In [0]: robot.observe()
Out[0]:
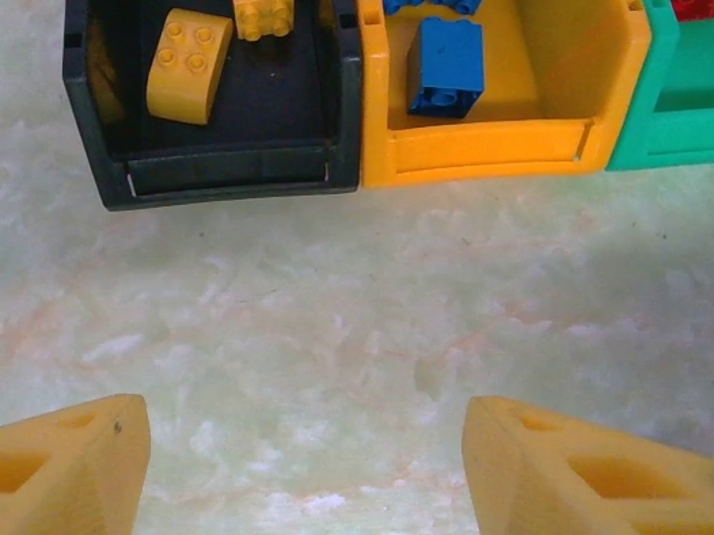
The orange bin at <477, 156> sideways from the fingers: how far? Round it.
Right 0.08 metres.

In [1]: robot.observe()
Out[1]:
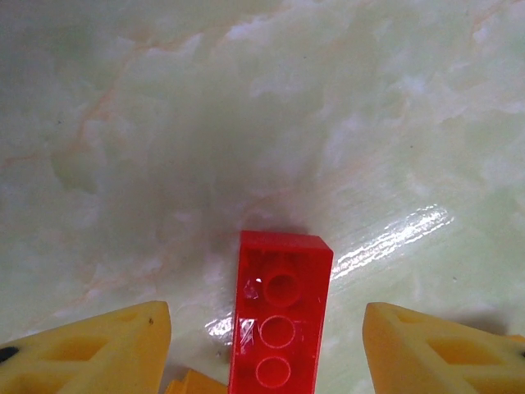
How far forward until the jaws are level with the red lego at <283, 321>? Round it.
0.01 metres.

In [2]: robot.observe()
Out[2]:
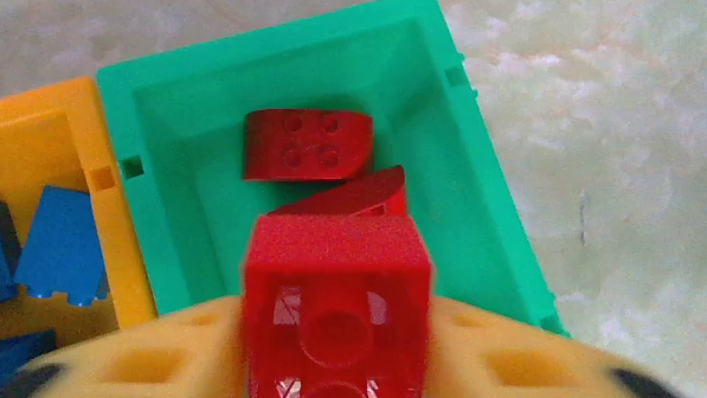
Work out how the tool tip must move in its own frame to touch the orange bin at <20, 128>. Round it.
Left 0.10 metres, up 0.00 metres, forward 0.06 metres.

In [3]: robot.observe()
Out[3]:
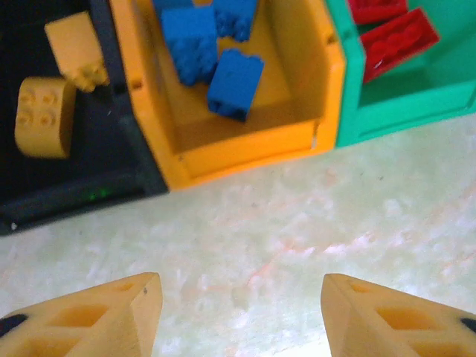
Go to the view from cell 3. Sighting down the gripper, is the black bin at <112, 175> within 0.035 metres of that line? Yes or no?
No.

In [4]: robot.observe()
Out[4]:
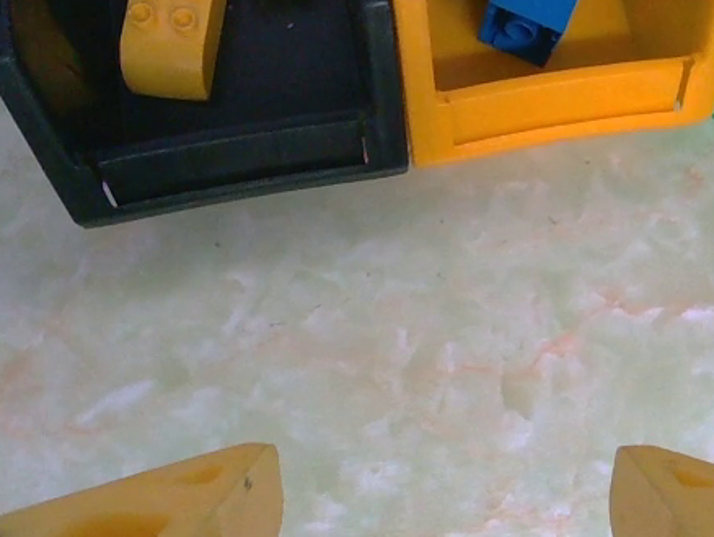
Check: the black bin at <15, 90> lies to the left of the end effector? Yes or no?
Yes.

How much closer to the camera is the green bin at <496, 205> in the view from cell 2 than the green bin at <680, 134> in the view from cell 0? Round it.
0.09 metres.

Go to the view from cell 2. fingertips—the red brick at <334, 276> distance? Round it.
0.02 metres.

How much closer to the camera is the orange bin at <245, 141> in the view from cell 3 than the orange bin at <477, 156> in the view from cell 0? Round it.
0.06 metres.

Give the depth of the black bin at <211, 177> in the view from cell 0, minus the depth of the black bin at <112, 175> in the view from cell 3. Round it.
0.06 metres.

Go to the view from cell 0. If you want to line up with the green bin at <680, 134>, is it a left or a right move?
Right.

